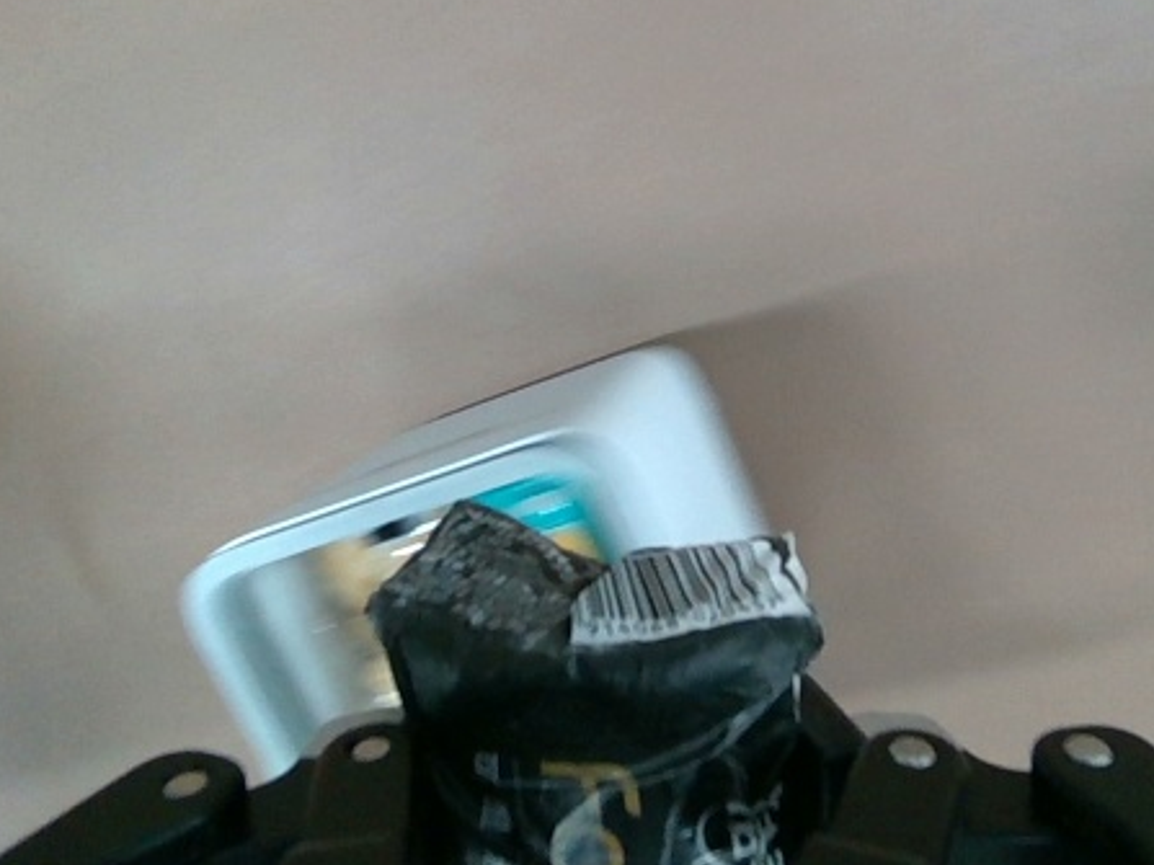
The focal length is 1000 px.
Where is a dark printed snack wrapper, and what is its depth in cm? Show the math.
Position in the image: (607, 708)
Endpoints: (400, 694), (796, 733)
Size in the image = √((796 − 400)² + (733 − 694)²) = 398 px
Physical size ≈ 4.5 cm
Distance from the camera = focal length × physical size ÷ size in the image = 1000 × 4.5 ÷ 398 = 11.3 cm
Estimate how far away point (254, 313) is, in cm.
41.4
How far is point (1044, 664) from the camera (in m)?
0.382
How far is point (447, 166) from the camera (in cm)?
38.4
